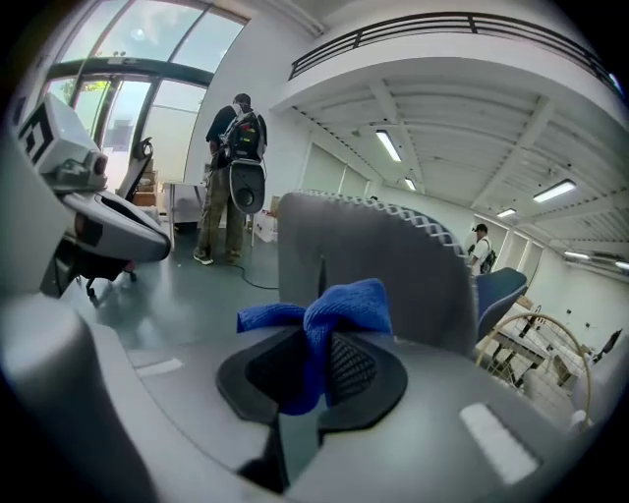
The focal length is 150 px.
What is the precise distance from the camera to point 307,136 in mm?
2879

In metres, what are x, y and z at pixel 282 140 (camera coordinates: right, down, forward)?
(-0.699, -2.188, 2.578)

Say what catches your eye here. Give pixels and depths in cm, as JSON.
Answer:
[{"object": "person", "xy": [215, 201], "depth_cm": 115.4}]

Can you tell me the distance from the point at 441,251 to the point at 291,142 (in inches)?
138.53

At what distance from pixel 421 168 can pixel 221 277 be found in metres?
4.92

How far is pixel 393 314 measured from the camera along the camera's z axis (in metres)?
0.13

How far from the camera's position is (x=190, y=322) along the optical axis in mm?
681

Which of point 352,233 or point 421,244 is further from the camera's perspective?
point 352,233

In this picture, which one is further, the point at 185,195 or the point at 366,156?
the point at 366,156

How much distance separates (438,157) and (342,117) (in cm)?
221.6

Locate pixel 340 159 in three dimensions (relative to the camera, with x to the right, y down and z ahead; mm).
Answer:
(672, -2578, 3877)

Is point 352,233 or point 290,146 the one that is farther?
point 290,146

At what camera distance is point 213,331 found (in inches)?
27.55

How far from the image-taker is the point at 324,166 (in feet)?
12.29

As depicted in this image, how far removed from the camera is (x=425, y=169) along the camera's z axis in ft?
10.56

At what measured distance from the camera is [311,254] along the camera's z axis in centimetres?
22.1

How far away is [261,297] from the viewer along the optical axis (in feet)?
3.67

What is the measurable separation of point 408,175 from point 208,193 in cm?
522.5
